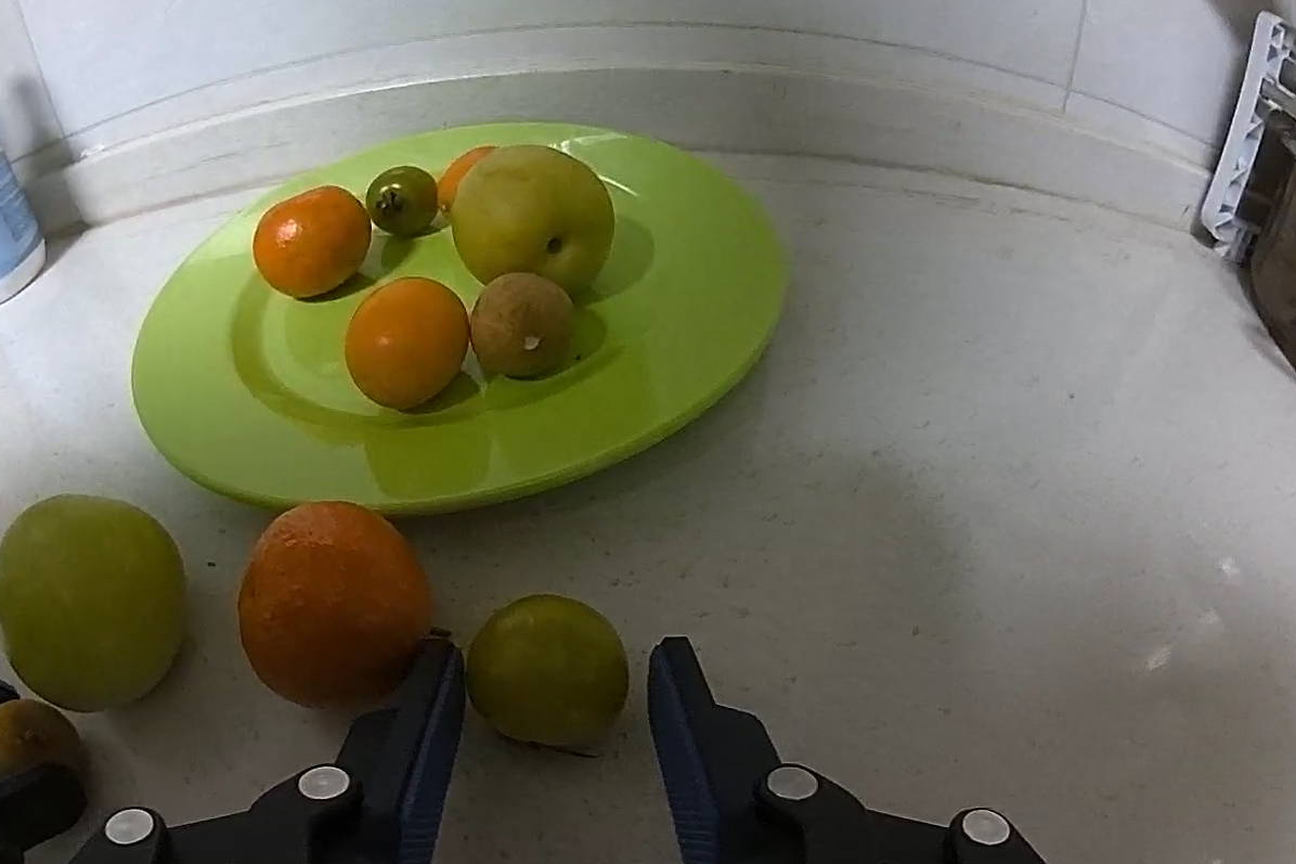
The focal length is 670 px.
With fake shallow focus locked on the nearest part of the scene, which of the small brown fruit at pixel column 519, row 325 or the large green fruit at pixel column 86, row 575 would look crisper? the large green fruit
If a horizontal line sweeps up the photo from its bottom edge, which would it touch first, the large green fruit at pixel column 86, row 575 or the small brown fruit at pixel column 519, row 325? the large green fruit
If a strip of tape covers one side edge of the picture far enough to hide the large green fruit at pixel column 86, row 575 but not the small brown fruit at pixel column 519, row 325, which edge is it on: right or left? left
If the photo is rotated 180 degrees, on which side of the large green fruit at pixel column 86, row 575 does the small brown fruit at pixel column 519, row 325 appear, left or right? left
Scanning the photo bottom row first and moving up, which gets encountered later, the large green fruit at pixel column 86, row 575 or the small brown fruit at pixel column 519, row 325? the small brown fruit
